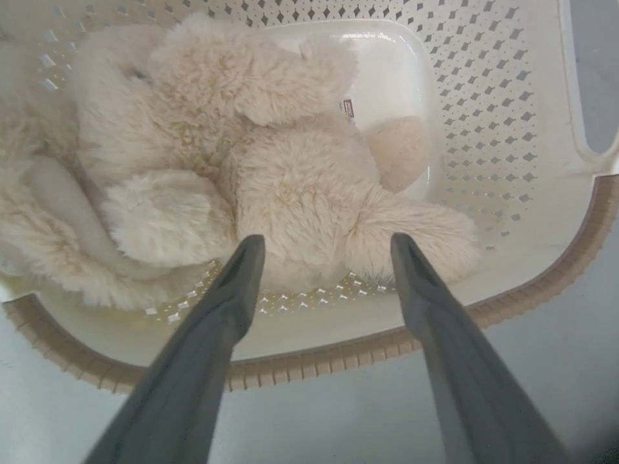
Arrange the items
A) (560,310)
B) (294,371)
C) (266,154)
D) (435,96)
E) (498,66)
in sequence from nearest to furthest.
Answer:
1. (294,371)
2. (266,154)
3. (498,66)
4. (435,96)
5. (560,310)

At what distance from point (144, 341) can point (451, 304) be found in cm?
13.7

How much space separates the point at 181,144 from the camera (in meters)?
0.155

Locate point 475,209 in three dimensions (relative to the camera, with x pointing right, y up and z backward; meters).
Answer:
(0.130, 0.017, -0.238)

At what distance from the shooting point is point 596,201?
0.147m

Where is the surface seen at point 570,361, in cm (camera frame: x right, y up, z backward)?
(28.4, -14.3, -31.6)

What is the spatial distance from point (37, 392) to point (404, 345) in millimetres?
364

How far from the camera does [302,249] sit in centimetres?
16.7

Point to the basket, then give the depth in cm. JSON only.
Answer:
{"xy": [580, 251], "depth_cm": 14.8}

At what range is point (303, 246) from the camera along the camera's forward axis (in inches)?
6.55

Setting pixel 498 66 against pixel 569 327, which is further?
pixel 569 327

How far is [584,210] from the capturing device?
0.153 m

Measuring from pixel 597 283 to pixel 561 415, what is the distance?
0.155 metres

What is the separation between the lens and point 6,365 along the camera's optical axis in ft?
1.015

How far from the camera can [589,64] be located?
0.273 metres

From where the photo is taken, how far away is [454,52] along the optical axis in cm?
23.6

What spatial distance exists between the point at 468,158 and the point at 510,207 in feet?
0.210

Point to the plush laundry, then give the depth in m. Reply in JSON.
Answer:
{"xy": [289, 180], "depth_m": 0.159}

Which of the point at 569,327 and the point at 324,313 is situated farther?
the point at 569,327
